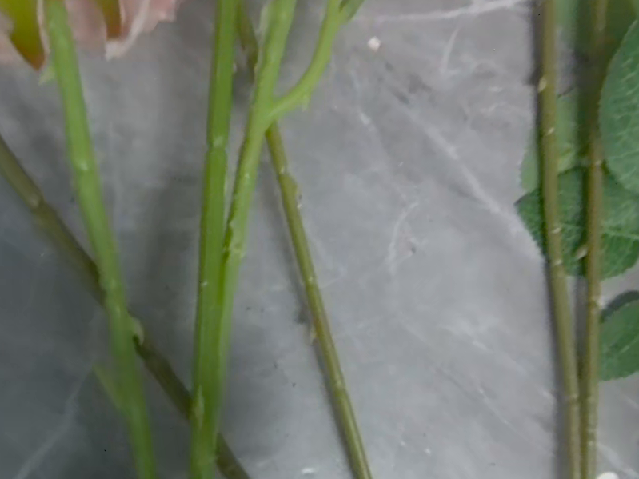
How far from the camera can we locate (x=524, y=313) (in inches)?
5.99

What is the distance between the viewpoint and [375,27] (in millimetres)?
143

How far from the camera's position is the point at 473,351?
0.146 meters

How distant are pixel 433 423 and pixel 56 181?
10.7 cm

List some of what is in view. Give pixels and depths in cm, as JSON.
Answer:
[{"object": "olive stem", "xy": [33, 206], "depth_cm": 11.4}]

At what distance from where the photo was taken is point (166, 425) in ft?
0.393

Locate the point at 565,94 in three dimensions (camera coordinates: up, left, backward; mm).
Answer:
(39, -71, -159)

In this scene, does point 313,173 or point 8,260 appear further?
point 313,173

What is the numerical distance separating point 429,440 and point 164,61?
0.111 meters

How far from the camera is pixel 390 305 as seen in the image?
0.139m

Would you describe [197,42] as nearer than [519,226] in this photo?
Yes

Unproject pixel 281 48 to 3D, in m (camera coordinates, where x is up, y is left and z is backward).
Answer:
(0.040, 0.009, -0.121)

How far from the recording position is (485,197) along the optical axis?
151 mm

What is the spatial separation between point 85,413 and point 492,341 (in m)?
0.104

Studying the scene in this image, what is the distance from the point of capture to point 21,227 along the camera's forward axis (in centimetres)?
11.3

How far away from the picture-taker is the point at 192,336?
123 mm

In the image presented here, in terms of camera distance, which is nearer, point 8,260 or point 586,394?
point 8,260
